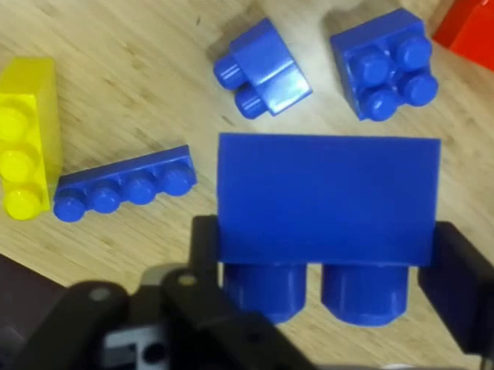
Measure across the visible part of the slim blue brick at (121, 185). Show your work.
Real size: about 3.8 cm
Endpoints: (116, 162), (126, 202)
Size in pixels = sqrt((126 - 116)^2 + (202 - 162)^2) = 41 px
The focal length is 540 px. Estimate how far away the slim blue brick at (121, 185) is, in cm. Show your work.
Distance = focal length * real size / size in pixels = 540 * 3.8 / 41 = 50.0 cm
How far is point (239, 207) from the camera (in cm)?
14.8
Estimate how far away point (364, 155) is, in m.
0.15
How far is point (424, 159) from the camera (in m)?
0.15
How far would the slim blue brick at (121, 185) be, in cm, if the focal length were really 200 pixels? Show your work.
Distance = focal length * real size / size in pixels = 200 * 3.8 / 41 = 18.5 cm
